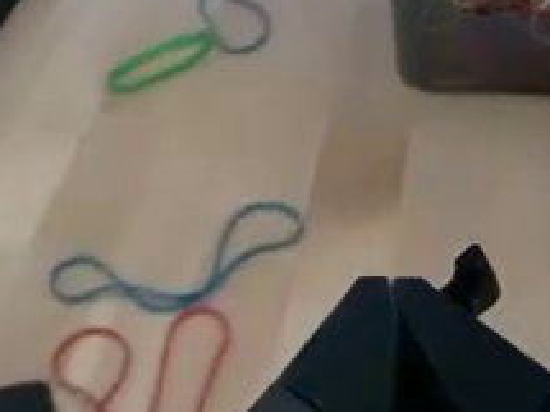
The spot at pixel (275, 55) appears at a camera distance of 20.8 in.
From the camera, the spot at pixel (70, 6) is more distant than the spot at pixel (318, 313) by 7.6 in.
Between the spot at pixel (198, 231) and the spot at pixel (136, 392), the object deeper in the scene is the spot at pixel (198, 231).
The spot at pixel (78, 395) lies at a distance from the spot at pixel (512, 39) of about 11.5 in.
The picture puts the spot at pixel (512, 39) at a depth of 17.9 in.
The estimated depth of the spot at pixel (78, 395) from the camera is 14.5 in.
